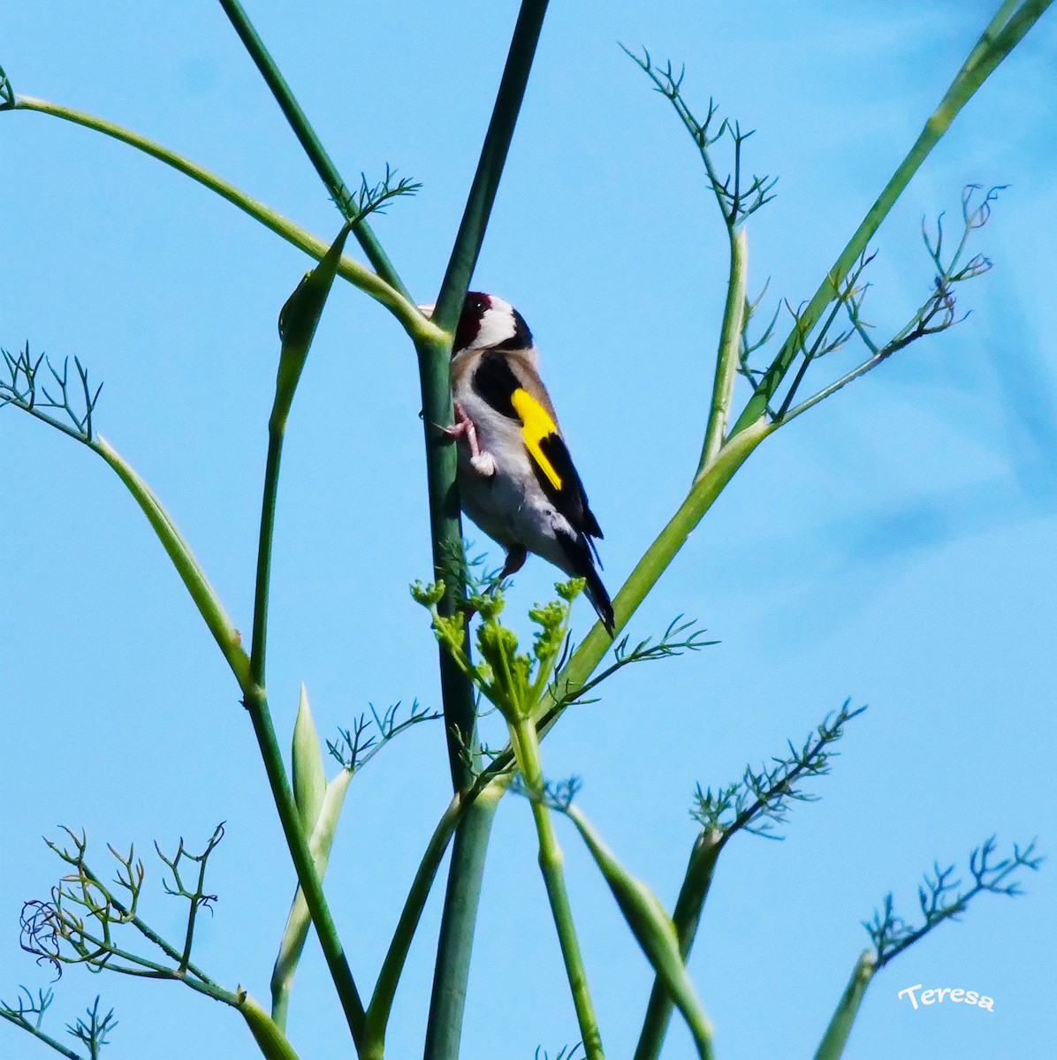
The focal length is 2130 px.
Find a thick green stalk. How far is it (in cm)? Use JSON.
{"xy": [447, 526], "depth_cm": 68.2}
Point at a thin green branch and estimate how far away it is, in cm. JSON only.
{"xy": [254, 210], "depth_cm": 69.1}
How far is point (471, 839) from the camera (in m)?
0.667
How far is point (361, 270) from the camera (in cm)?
68.5
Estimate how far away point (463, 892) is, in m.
0.660
